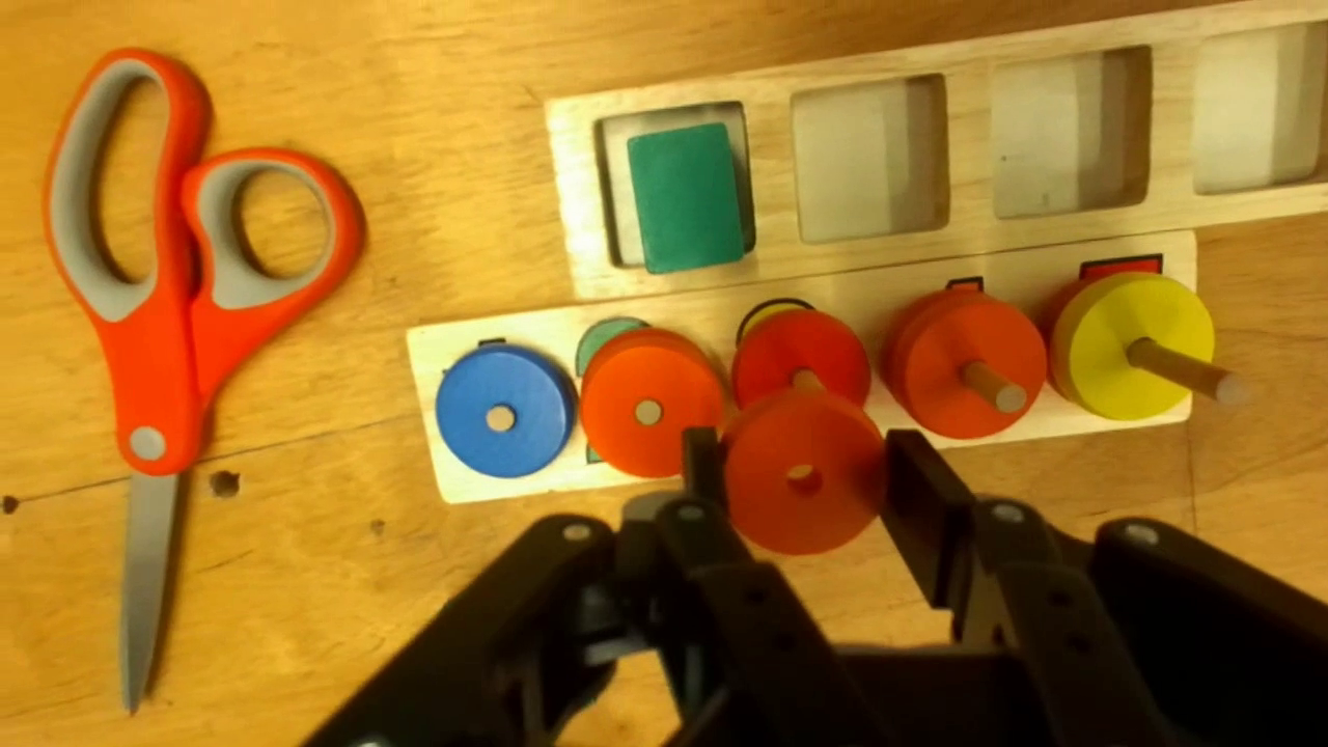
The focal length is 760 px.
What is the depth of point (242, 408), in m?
0.234
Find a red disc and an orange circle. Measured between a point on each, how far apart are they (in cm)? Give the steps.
Red disc: at (799, 348), depth ≈ 19.9 cm
Orange circle: at (789, 514), depth ≈ 16.2 cm
Offset across the image ≈ 3.8 cm
Depth offset = 19.9 − 16.2 = 3.7 cm
Distance = √(offset across the image² + depth offset²) = √(3.8² + 3.7²) = 5.3 cm
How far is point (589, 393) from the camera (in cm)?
19.4
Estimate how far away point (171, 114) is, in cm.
20.3
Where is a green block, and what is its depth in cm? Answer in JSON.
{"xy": [685, 197], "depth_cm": 17.9}
